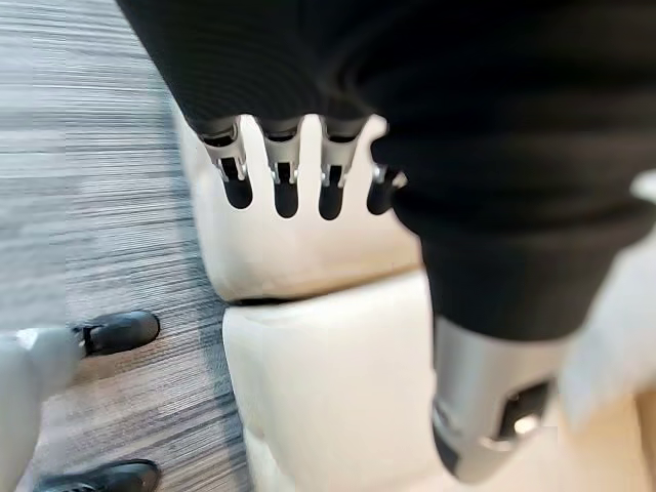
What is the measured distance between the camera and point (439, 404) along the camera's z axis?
87 millimetres

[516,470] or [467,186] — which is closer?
[467,186]

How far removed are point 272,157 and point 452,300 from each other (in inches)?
4.32

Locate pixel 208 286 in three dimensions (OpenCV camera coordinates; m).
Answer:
(-0.246, 0.043, 0.624)

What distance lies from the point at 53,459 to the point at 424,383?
0.59 metres

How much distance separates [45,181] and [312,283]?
0.52 metres

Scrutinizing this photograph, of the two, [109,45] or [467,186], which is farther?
[109,45]

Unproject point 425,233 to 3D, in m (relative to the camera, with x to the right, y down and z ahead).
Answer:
(0.018, -0.006, 0.063)

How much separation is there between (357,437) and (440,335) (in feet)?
0.99

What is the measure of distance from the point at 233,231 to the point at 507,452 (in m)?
0.30

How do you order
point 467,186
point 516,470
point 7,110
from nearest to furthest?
point 467,186 < point 516,470 < point 7,110

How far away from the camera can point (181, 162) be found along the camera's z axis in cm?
62.0

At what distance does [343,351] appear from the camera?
1.064 ft

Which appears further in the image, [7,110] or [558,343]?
[7,110]

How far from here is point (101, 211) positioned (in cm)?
56.0

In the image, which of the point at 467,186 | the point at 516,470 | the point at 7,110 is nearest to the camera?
the point at 467,186

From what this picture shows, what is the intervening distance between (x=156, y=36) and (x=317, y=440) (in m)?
0.35

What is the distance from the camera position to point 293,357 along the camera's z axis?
33.0cm

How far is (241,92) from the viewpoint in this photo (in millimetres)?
73

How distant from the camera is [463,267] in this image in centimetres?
5.9

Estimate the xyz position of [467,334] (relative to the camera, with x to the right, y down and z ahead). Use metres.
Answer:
(0.027, 0.014, 0.066)

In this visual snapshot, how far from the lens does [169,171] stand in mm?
610

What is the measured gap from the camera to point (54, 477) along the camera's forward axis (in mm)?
502
